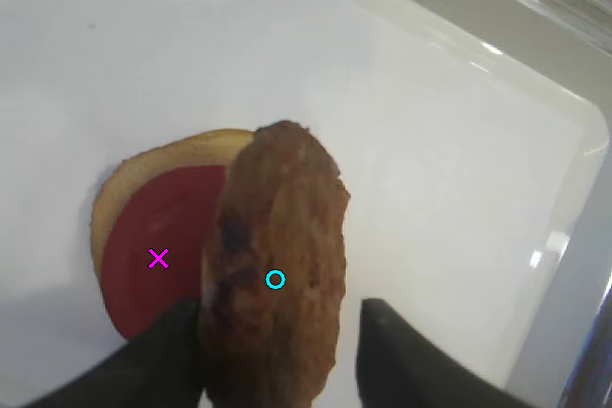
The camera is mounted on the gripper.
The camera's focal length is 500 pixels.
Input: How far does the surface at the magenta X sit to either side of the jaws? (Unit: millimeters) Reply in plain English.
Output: Compared with the fingertips, the surface at the magenta X sits off to the side by 45 mm to the left.
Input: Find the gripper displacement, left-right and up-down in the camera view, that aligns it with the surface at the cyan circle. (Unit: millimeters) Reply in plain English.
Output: The in-plane displacement between the gripper axis and the surface at the cyan circle amounts to 1 mm to the left and 20 mm up.
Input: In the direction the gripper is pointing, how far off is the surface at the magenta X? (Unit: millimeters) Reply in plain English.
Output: Along the gripper's pointing direction, the surface at the magenta X lies ahead of the fingertips by 63 mm.
